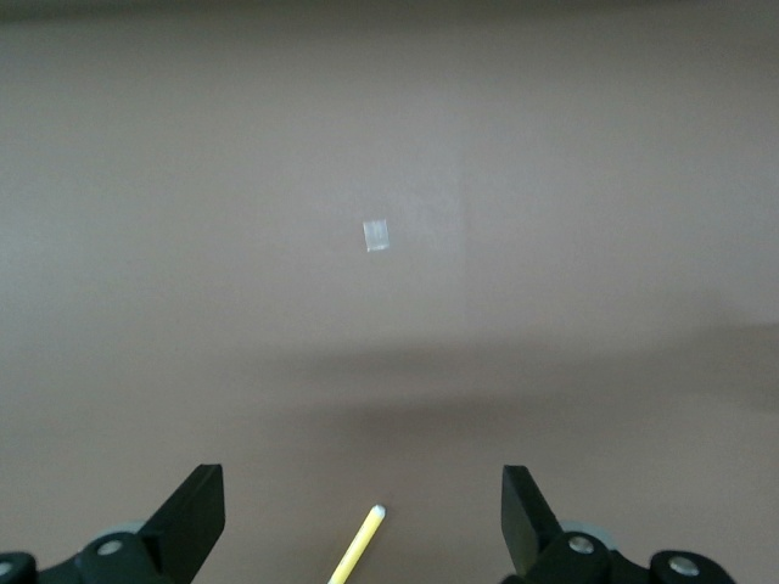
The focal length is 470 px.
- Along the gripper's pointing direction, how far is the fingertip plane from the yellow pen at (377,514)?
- Estimated 33 centimetres.
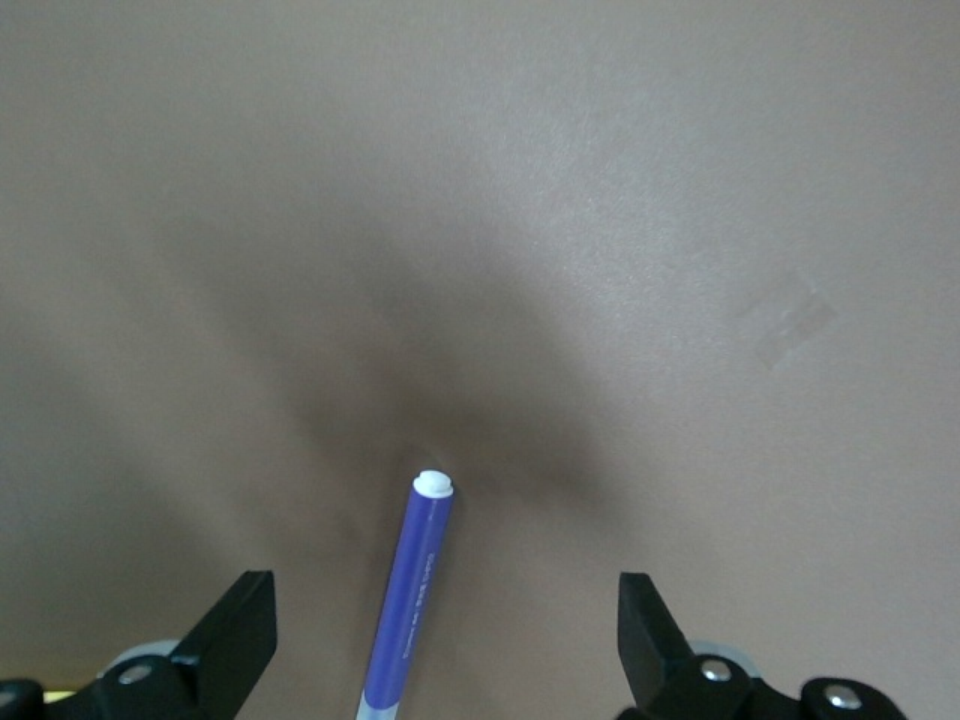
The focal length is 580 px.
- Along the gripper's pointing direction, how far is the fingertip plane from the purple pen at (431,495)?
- Estimated 5 centimetres.
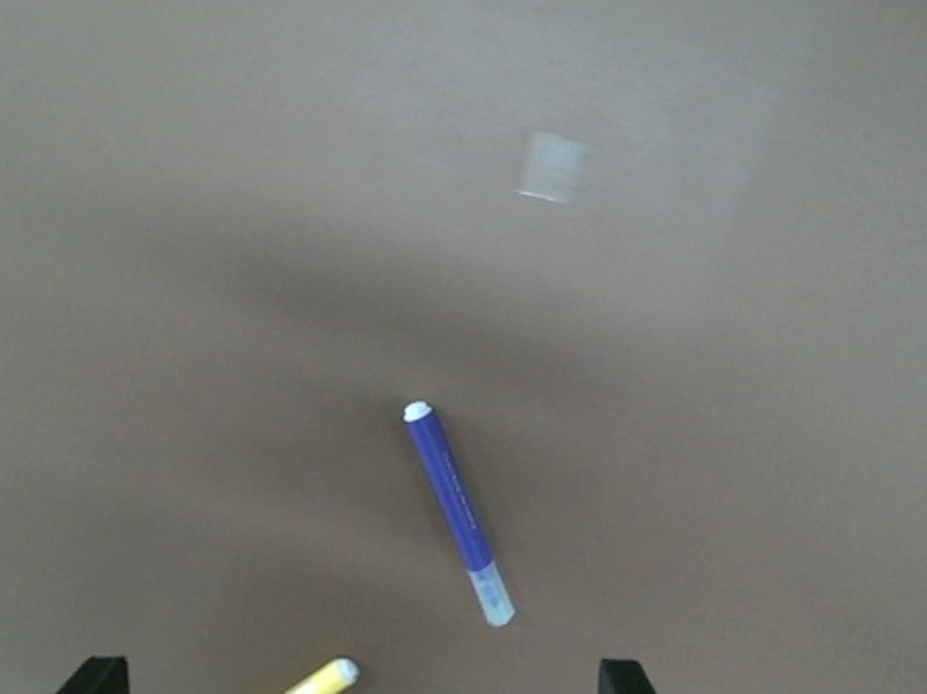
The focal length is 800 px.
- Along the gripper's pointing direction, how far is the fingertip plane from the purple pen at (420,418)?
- Estimated 25 centimetres.
